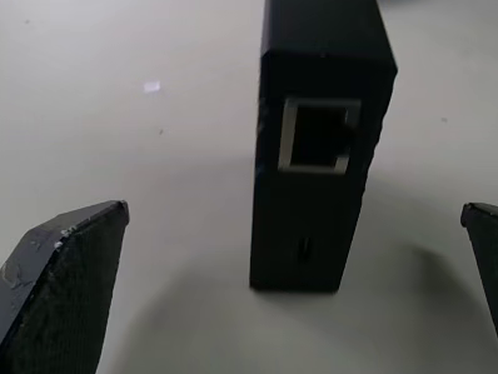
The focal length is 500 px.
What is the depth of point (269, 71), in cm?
7.5
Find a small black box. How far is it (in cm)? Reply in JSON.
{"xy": [329, 70], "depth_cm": 7.4}
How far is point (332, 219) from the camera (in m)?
0.091
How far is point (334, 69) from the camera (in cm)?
7.4
